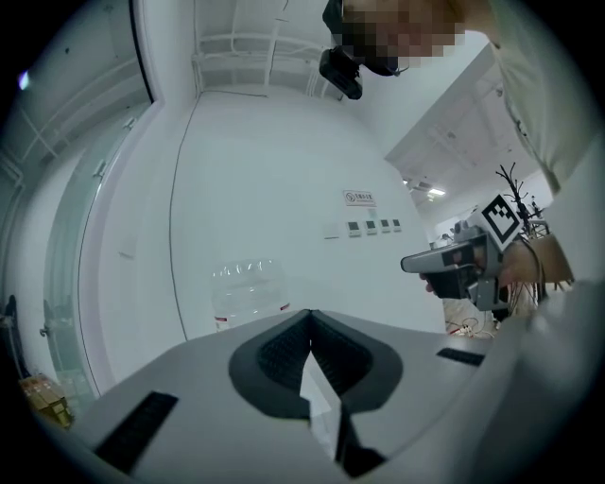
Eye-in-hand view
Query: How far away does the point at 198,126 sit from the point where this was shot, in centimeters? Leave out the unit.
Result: 74.8
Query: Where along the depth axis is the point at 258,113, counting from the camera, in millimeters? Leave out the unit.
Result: 938
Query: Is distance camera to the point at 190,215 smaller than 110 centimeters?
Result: Yes
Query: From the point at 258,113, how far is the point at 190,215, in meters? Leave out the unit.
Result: 1.024
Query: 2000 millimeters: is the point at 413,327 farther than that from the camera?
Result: No
